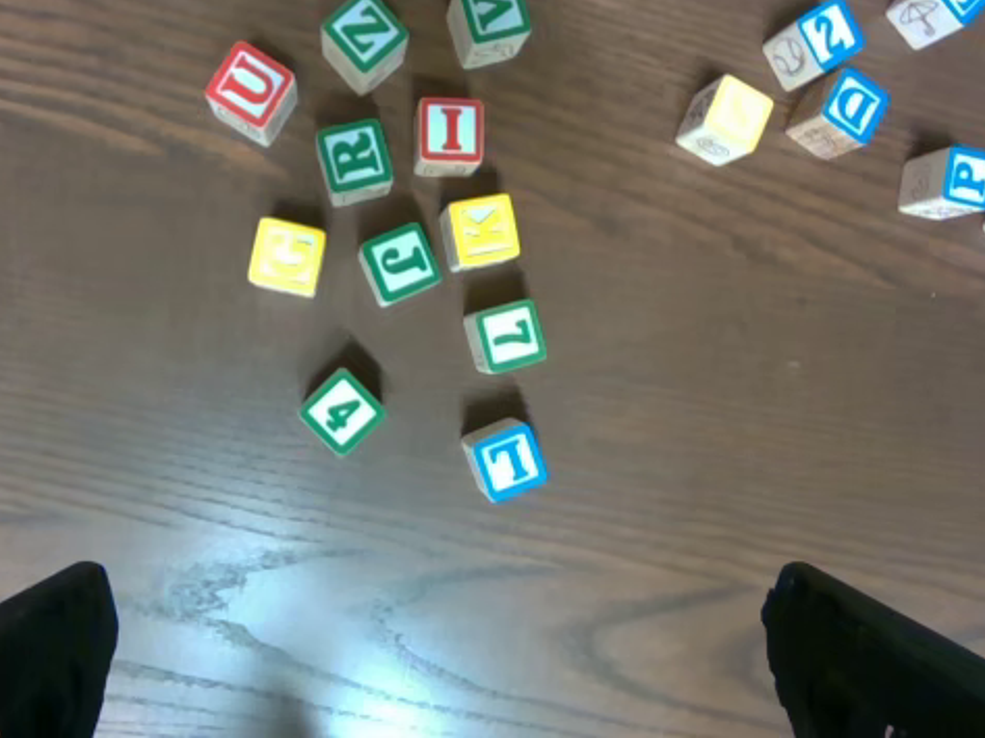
In the pointing direction, the distance still to close between the jaws and the cube at (474, 32) is 11 inches.
To line the gripper up with the cube at (474, 32), it should move 1 inch right and 3 inches up.
Ignoring sideways offset, the yellow block at (289, 242) is ahead of the fingertips along the gripper's pointing direction by 9 inches.
Relative to the gripper, the yellow block at (289, 242) is on the left.
